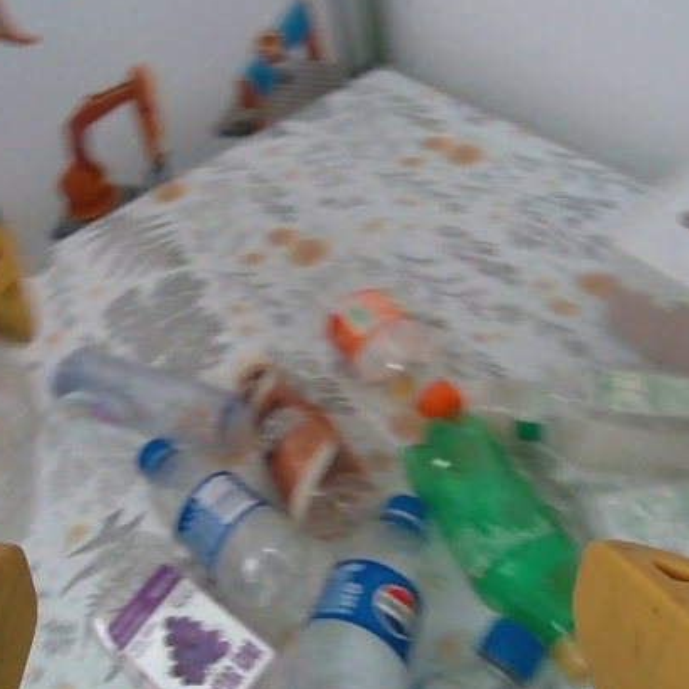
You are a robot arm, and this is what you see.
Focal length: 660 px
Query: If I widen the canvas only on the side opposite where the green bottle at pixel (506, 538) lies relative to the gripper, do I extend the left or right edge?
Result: left
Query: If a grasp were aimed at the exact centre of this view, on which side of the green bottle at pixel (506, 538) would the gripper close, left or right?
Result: left
